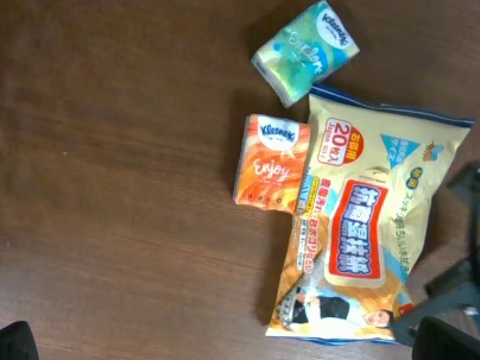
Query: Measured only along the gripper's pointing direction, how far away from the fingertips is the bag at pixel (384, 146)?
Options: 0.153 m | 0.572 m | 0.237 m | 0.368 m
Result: 0.237 m
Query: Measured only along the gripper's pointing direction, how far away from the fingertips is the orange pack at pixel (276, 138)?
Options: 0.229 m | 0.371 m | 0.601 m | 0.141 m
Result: 0.229 m
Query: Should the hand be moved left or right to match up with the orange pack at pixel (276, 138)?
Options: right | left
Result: right
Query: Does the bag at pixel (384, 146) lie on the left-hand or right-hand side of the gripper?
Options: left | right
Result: right
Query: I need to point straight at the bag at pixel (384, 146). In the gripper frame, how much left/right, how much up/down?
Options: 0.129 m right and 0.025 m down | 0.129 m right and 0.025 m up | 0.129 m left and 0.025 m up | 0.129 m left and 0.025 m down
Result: 0.129 m right and 0.025 m down
